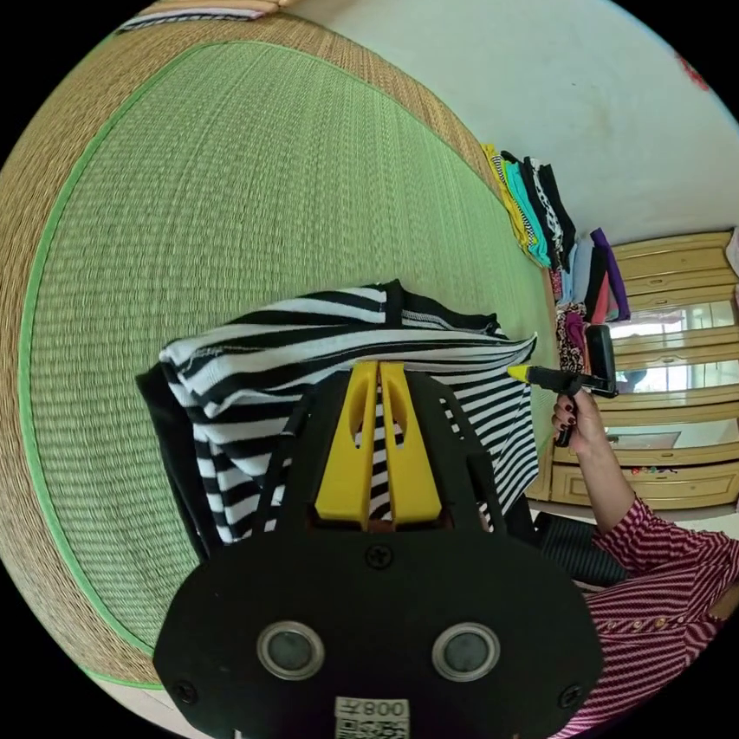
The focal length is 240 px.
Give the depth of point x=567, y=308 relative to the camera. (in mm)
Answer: 1089 millimetres
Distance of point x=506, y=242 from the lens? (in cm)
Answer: 62 centimetres
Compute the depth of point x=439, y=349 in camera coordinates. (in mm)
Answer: 279 millimetres
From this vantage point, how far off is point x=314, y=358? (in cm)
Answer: 19 centimetres
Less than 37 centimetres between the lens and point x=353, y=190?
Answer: Yes
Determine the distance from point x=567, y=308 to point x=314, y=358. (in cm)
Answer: 152 centimetres
